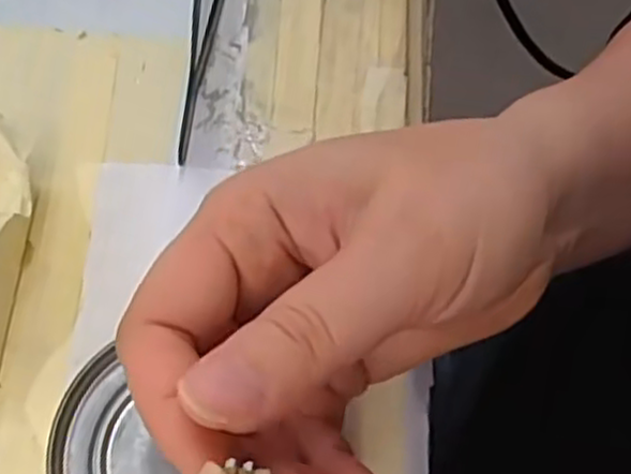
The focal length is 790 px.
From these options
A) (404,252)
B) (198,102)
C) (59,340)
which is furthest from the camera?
(198,102)

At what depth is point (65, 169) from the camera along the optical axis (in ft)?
0.847

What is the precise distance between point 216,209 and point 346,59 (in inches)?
4.89

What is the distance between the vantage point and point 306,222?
18.0 cm

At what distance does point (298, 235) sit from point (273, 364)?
0.039m

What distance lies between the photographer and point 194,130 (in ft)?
0.882

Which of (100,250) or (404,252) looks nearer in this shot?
(404,252)

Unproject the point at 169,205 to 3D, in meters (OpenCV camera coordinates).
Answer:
(-0.048, -0.010, 0.256)

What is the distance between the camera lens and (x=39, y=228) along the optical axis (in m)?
0.250

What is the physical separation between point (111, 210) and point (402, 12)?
0.417 feet

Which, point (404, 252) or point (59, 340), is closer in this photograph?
point (404, 252)

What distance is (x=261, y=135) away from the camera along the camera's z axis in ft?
0.886

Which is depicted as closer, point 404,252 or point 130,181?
point 404,252

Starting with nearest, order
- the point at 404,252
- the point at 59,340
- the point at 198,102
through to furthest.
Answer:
the point at 404,252 → the point at 59,340 → the point at 198,102

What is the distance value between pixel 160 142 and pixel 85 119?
27mm

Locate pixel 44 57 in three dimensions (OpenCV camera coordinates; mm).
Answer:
(-95, -62, 274)

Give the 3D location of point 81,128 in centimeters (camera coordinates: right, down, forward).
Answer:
(-7.9, -3.6, 26.4)

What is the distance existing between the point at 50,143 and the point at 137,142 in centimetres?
2.9

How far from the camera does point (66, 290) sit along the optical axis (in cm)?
24.2

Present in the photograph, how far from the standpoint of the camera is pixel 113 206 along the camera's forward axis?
0.253 m

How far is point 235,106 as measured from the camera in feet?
0.898

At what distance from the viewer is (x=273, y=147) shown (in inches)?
10.61

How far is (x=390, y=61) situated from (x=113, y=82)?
98 millimetres
